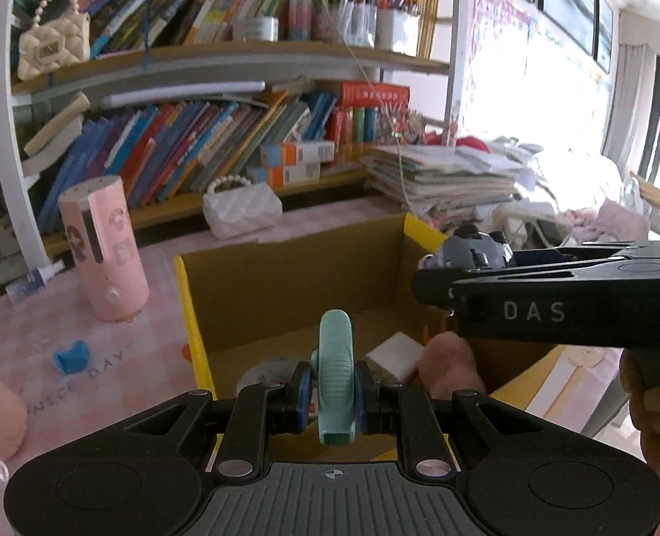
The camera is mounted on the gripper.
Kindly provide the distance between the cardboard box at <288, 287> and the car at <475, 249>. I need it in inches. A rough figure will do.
approximately 8 inches
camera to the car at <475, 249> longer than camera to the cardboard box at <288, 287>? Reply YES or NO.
NO
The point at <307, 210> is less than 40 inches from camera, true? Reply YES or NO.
YES
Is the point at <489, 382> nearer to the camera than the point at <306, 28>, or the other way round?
the point at <489, 382>
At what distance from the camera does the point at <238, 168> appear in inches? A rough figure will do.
approximately 25 inches
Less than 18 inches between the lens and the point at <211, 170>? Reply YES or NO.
NO
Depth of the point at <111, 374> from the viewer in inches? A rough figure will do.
approximately 11 inches
